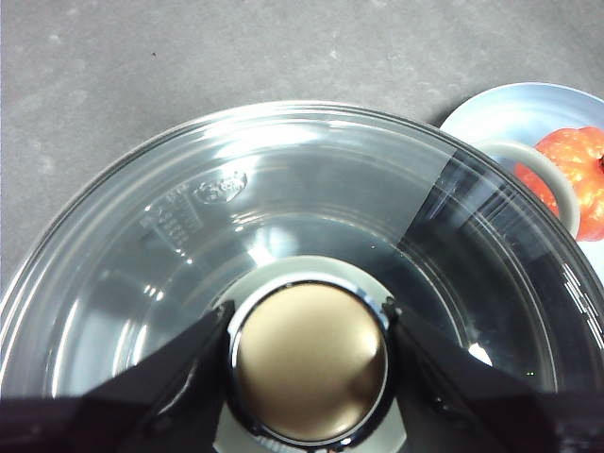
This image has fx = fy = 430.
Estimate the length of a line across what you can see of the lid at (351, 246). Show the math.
Physical size ≈ 21.4 cm
Edge pixels: (36, 249), (574, 245)
Size in pixels = √((574 - 36)² + (249 - 245)²) = 538 px
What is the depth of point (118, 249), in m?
0.187
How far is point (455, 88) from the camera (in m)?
0.372
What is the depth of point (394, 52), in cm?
38.3
